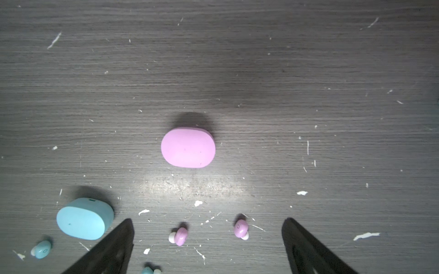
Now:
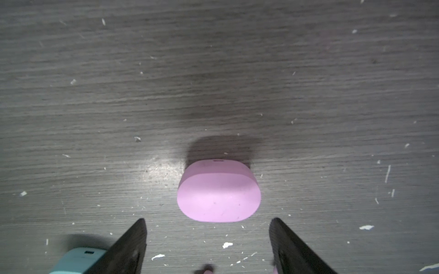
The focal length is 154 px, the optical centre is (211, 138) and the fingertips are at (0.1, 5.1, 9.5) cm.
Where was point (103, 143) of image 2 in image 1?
[117, 113]
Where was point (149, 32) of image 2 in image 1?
[154, 47]
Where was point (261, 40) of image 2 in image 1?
[217, 55]
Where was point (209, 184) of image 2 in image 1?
[181, 135]
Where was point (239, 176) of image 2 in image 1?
[201, 132]
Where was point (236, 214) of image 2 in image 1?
[199, 161]
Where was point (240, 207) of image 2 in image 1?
[201, 154]
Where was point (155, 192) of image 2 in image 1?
[147, 152]
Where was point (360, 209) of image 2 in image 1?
[294, 176]
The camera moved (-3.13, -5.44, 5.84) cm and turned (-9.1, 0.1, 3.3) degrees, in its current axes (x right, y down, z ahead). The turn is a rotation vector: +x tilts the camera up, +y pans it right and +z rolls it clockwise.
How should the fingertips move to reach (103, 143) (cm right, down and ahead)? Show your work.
Same point in image 1: (117, 113)
Lens distortion: small
With the camera's turn undone = (117, 113) rotated by (9.1, -0.1, -3.3) degrees = (111, 93)
Parallax in y = 93 - 143 = -50 px
Pixels from centre = 93 - 138 = -45 px
Depth = (focal length × move down - pixels from centre × move ahead) / parallax = (154 × (-5.44) - (-45) × 5.84) / (-50) = (-837.76 - (-262.8)) / (-50) = -574.96 / (-50) = 11.5 cm
Right of the camera = (x - centre x) × depth / focal length = (103 - 211) × 11.5 / 154 = -8.1 cm
Down from the camera = (y - centre y) × depth / focal length = (143 - 138) × 11.5 / 154 = 0.4 cm
From the fingertips = (right, down, depth) - fingertips = (-8.1, 0.4, 11.5) - (0.1, 5.1, 9.5) = (-8.2, -4.7, 2.0) cm
Between the fingers? no
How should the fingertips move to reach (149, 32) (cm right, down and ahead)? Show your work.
Same point in image 1: (154, 47)
Lens distortion: small, but non-square pixels can throw off triangulation
Depth ≈ 9.5 cm
Right of the camera ≈ -3.8 cm
Down from the camera ≈ -6.1 cm
From the fingertips = (right, down, depth) - fingertips = (-3.8, -6.1, 9.5) - (0.1, 5.1, 9.5) = (-3.9, -11.2, 0.0) cm
Between the fingers? no
